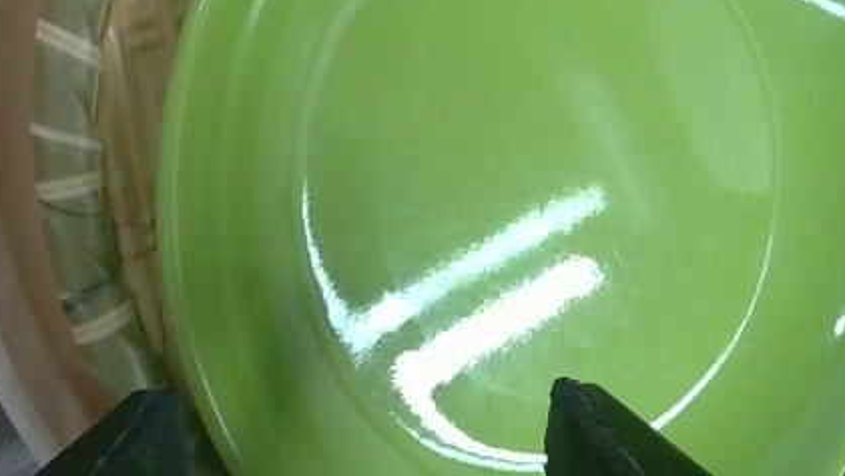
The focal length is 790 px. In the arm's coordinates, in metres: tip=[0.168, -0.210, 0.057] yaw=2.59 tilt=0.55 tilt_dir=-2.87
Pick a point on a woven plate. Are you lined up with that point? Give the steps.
Woven plate: at (117, 19)
Where the gripper would land: (302, 368)
Gap right in the image: about -0.026 m
Gap up in the image: about 0.052 m
Image right, in the arm's axes = (cos(yaw), sin(yaw)) = (cos(2.59), sin(2.59)) = (-0.852, 0.524)
Image up, in the arm's axes = (-sin(yaw), cos(yaw)) = (-0.524, -0.852)
Move = gap right * image right + gap up * image up = -0.026 * (-0.852, 0.524) + 0.052 * (-0.524, -0.852) = (-0.005, -0.058) m
New position = tip + move = (0.168, -0.210) + (-0.005, -0.058) = (0.163, -0.268) m
Distance to move = sqrt((-0.005)^2 + (-0.058)^2) = 0.058 m
Lined up (within 0.02 m)? 0.058 >= 0.02, so no
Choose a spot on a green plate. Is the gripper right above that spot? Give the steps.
Green plate: at (556, 101)
Where the gripper would land: (302, 368)
Gap right in the image: about 0.048 m
Gap up in the image: about 0.040 m
Image right, in the arm's axes = (cos(yaw), sin(yaw)) = (cos(2.59), sin(2.59)) = (-0.852, 0.524)
Image up, in the arm's axes = (-sin(yaw), cos(yaw)) = (-0.524, -0.852)
Move = gap right * image right + gap up * image up = 0.048 * (-0.852, 0.524) + 0.040 * (-0.524, -0.852) = (-0.062, -0.009) m
New position = tip + move = (0.168, -0.210) + (-0.062, -0.009) = (0.106, -0.219) m
Distance to move = sqrt((-0.062)^2 + (-0.009)^2) = 0.063 m
Lined up (within 0.02 m)? 0.063 >= 0.02, so no
